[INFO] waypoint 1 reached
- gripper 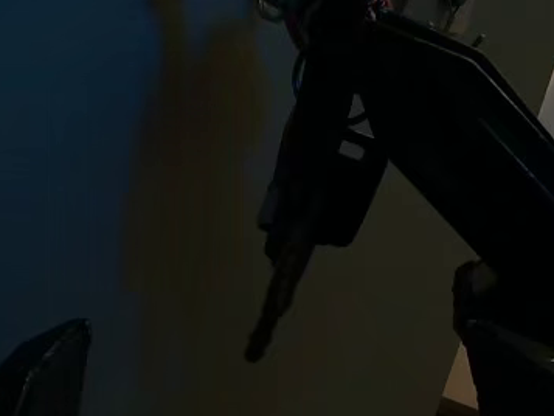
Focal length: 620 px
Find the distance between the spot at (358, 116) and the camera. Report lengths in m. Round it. About 0.16 m
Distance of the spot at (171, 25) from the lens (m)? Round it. About 0.19 m
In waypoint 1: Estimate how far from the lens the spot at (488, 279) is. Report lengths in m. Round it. About 0.16 m
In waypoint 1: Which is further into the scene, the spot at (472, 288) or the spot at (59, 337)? The spot at (472, 288)
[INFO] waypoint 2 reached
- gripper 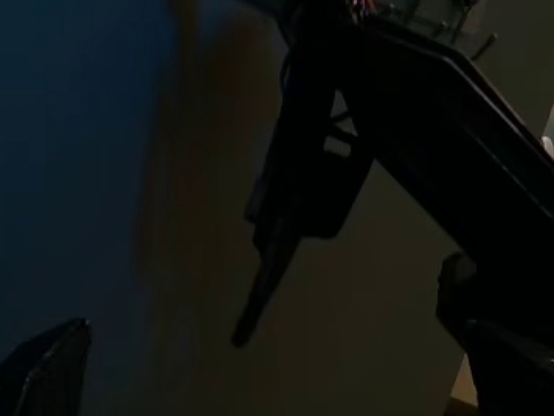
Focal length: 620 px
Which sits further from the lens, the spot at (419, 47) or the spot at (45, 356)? The spot at (419, 47)
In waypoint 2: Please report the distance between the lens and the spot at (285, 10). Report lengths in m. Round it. About 0.18 m
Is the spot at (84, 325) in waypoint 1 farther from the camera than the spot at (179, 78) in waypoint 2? No
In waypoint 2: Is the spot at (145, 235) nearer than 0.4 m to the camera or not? Yes
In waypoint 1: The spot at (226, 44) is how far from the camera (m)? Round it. About 0.21 m
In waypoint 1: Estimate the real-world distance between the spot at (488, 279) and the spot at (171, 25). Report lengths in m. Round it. About 0.12 m
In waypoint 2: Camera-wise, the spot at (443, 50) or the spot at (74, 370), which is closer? The spot at (74, 370)
